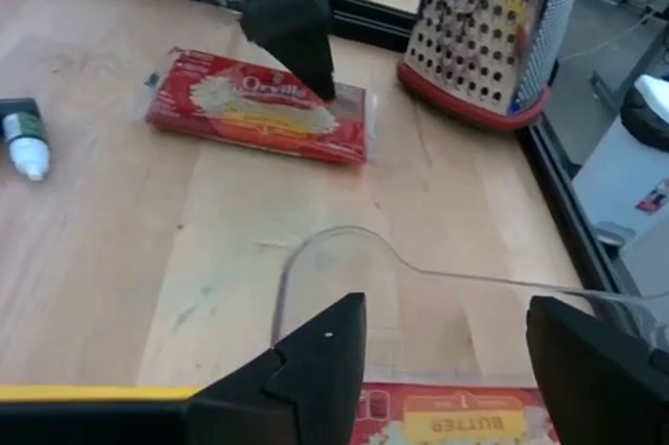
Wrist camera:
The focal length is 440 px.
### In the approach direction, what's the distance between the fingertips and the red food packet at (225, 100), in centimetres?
Something like 25.3 centimetres.

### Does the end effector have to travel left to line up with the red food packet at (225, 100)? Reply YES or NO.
YES

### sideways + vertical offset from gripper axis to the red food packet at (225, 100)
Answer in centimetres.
You'd move 14.5 centimetres left and 3.5 centimetres up.

